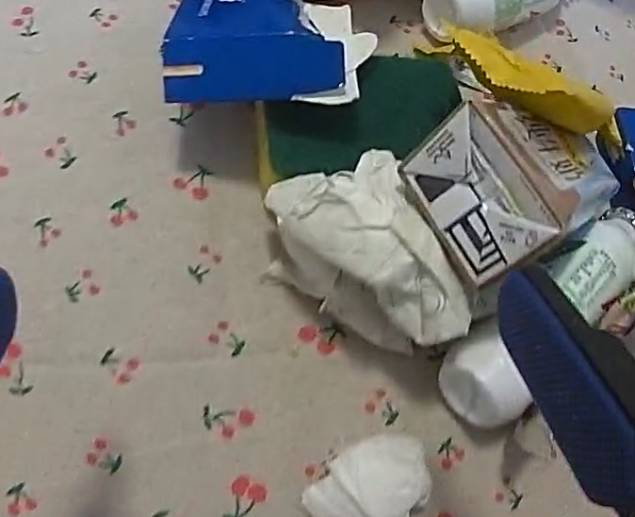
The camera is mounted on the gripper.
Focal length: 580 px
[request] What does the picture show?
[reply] A robot gripper's view of assorted packaging and crumpled paper heaped on a patterned cloth.
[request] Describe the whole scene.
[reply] A pile of mixed items, including a blue box, a green scouring pad, crumpled white paper, a small carton, a yellow wrapper and white bottles, lies on a cherry-print cloth. Most of it is gathered toward the upper right, with another white wad near the bottom. Dark blue gripper fingers show at the left and right edges.
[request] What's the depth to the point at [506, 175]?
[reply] About 6.2 inches
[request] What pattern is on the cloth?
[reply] Red cherries with green leaves
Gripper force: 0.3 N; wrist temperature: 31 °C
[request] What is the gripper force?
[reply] 0.3 N
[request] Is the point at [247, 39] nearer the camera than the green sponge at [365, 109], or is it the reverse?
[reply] The point at [247, 39]
